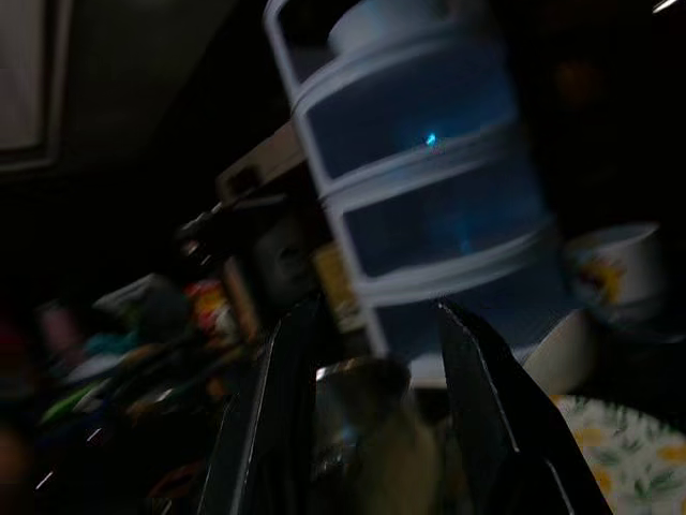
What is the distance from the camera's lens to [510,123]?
413 millimetres

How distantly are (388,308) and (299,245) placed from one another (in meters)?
0.28

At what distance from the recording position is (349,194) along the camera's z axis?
43.0 cm

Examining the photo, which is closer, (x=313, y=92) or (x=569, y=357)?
(x=569, y=357)

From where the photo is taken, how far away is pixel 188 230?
0.65 m

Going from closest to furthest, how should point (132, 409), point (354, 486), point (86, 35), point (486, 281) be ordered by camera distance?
point (354, 486), point (486, 281), point (132, 409), point (86, 35)

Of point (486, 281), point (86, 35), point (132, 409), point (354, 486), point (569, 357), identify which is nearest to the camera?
point (354, 486)

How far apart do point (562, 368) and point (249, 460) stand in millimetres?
307

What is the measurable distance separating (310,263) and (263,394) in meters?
0.64

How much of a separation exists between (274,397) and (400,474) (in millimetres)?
185

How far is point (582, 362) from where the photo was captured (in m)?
0.31

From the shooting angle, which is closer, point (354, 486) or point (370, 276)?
point (354, 486)

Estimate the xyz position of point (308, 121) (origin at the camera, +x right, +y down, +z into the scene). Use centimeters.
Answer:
(-3.2, -12.8, 44.6)

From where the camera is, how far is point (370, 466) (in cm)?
21.6

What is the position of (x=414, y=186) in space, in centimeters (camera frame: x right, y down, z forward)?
(6.8, -5.5, 39.6)

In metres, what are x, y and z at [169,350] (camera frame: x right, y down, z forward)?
(-0.335, 0.205, 0.858)

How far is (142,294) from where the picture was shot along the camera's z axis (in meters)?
0.98

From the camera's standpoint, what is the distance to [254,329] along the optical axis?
67.8cm

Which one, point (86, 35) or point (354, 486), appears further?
point (86, 35)

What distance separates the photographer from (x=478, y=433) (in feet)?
0.25

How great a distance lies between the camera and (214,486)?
2.47 inches

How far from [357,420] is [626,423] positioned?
0.17 meters

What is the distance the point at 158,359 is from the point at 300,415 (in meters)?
0.87
